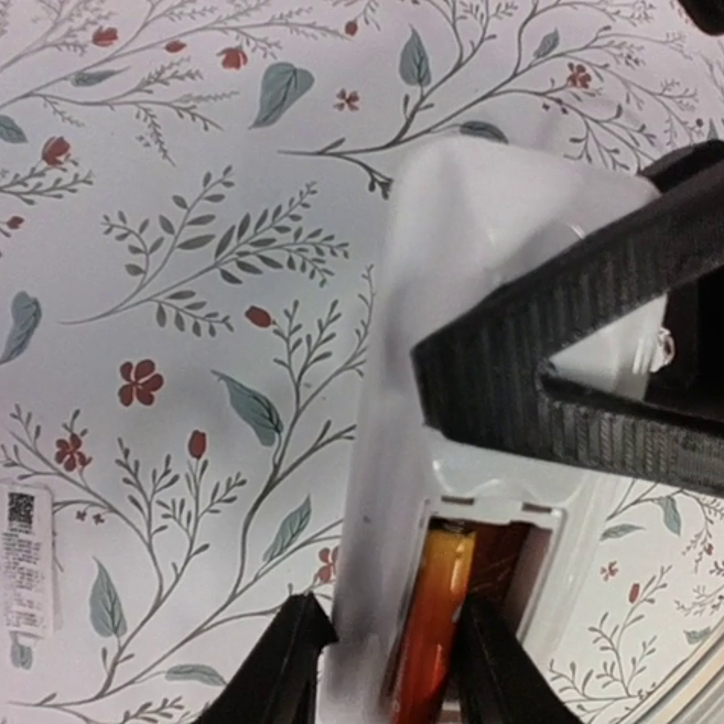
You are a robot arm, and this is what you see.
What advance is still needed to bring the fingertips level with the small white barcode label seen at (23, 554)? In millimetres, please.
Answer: Depth-wise, along the approach, the small white barcode label seen at (23, 554) lies in front of the fingers by 39 millimetres.
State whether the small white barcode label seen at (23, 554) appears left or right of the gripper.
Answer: Aligning the TCP with the small white barcode label seen at (23, 554) requires a shift to the left.
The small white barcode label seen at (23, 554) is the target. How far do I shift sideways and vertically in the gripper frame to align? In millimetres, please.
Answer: The in-plane displacement from the gripper axis to the small white barcode label seen at (23, 554) amounts to 131 millimetres to the left and 40 millimetres down.
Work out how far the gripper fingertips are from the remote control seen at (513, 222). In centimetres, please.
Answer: From the end effector fingertips to the remote control seen at (513, 222) it is 7.6 centimetres.
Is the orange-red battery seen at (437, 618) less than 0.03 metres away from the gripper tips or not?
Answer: Yes.
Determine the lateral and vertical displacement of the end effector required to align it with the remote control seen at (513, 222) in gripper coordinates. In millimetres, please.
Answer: To line the gripper up with the remote control seen at (513, 222) in its own frame, it should move 18 millimetres to the right and 73 millimetres up.
